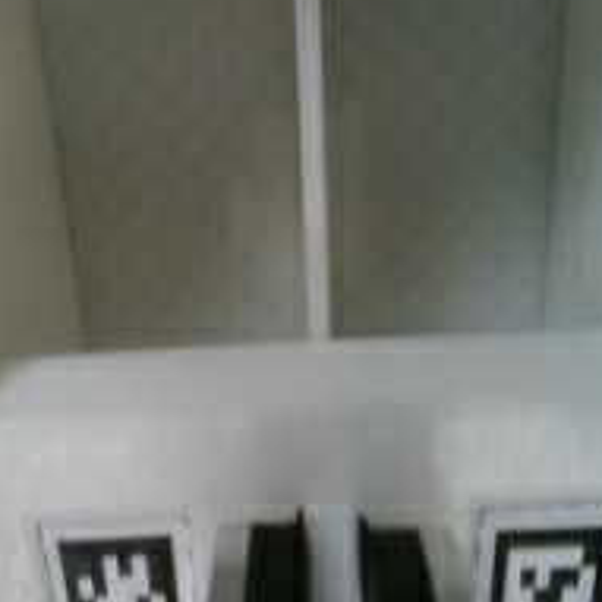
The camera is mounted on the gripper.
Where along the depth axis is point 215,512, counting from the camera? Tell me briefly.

Estimated at 0.072 m.

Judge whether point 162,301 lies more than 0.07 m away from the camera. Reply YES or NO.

YES

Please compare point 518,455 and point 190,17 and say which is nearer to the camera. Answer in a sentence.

Point 518,455 is closest.

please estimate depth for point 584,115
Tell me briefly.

Depth: 0.111 m.

